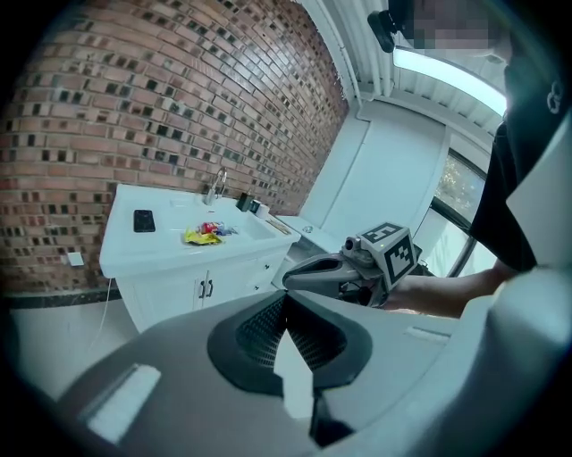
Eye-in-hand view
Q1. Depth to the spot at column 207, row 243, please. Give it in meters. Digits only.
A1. 0.655

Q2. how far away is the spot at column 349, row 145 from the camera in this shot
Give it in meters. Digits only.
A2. 1.547

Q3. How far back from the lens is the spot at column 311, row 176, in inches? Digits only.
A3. 66.4

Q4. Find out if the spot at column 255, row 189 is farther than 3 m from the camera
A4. no

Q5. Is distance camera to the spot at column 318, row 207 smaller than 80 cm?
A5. no

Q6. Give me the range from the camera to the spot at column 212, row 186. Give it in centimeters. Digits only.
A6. 73.6

